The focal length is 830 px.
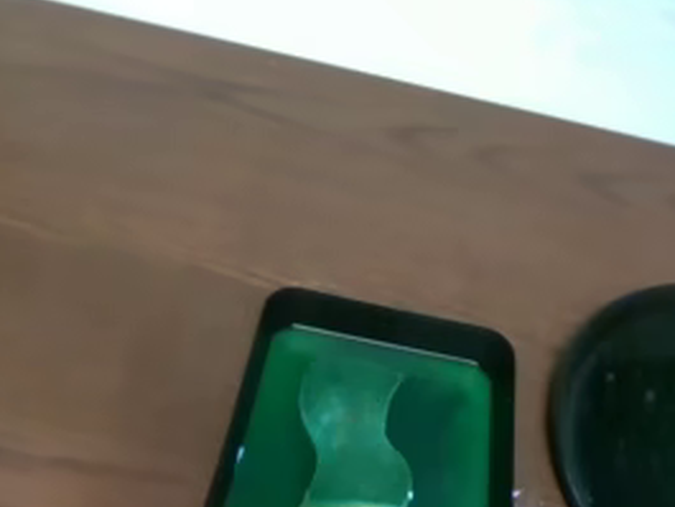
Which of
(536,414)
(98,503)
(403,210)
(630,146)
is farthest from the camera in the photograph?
(630,146)

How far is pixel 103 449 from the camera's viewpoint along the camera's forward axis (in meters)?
0.547

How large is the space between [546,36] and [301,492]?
1.784ft

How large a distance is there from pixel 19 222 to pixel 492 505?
0.439 meters

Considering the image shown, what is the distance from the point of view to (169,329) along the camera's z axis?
62.8 centimetres

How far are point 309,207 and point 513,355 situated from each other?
0.804 ft

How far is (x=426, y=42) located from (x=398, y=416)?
44.6 centimetres

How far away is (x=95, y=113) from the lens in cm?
81.2

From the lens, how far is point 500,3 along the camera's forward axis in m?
0.831

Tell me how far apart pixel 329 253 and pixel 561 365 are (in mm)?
215

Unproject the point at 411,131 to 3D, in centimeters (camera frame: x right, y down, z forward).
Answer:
(7.7, -12.7, 86.4)

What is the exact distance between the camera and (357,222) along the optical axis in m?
0.748

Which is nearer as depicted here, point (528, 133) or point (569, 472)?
point (569, 472)

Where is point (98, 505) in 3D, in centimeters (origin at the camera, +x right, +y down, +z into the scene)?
(-15.0, 15.8, 51.9)

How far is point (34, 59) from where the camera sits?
33.93 inches

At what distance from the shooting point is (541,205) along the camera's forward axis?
0.803m

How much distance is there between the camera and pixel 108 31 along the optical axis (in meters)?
0.922

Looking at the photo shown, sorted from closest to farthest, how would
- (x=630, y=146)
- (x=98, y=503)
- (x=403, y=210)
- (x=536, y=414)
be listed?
(x=98, y=503), (x=536, y=414), (x=403, y=210), (x=630, y=146)

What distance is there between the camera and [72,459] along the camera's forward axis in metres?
0.538

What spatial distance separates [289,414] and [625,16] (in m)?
0.530

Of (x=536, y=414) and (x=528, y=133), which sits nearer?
(x=536, y=414)

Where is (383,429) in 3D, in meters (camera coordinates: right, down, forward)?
(0.031, 0.118, 0.555)
